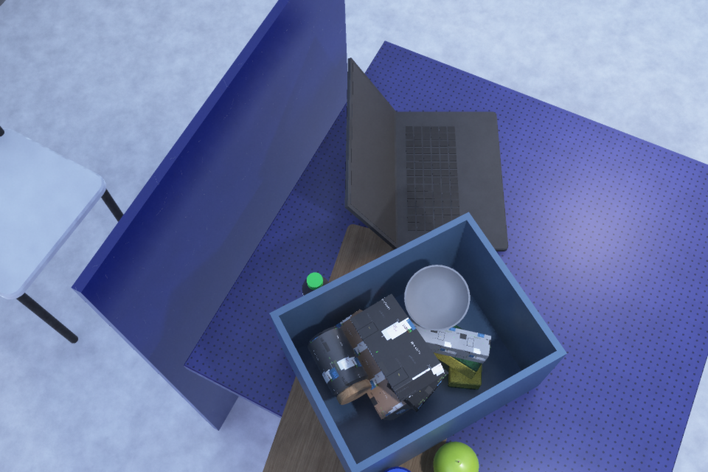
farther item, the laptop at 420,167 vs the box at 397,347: the laptop
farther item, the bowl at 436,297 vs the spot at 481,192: the spot at 481,192
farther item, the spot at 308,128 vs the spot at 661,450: the spot at 308,128
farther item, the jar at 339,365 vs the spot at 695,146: the spot at 695,146
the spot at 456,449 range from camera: 1.3 meters
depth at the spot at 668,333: 1.4 meters
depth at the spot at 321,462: 1.3 meters
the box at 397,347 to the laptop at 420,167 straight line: 0.5 meters
